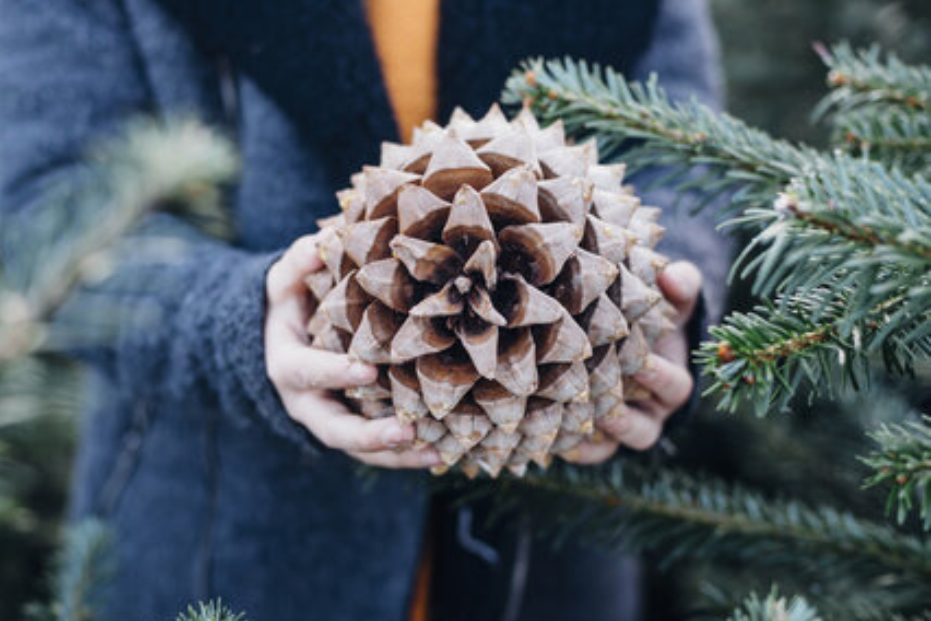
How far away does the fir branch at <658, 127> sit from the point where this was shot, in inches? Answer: around 23.2 in
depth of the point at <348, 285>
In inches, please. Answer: around 21.9 in
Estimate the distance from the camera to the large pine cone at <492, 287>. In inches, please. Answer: around 21.7 in
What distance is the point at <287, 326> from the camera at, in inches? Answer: around 24.5 in
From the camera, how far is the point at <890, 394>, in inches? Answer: around 31.3 in
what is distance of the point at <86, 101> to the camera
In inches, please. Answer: around 32.8 in
